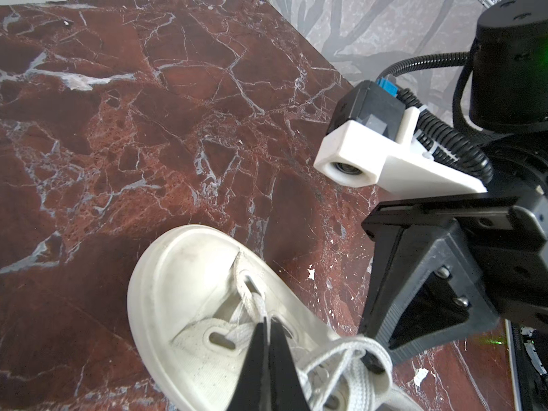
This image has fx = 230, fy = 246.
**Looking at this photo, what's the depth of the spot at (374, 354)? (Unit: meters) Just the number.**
0.124

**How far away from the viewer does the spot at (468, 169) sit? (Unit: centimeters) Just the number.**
13.1

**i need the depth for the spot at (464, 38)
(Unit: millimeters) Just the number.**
435

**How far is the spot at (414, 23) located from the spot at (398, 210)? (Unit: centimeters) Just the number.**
48.5

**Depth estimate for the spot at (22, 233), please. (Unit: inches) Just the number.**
6.1

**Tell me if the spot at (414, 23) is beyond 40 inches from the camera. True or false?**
false

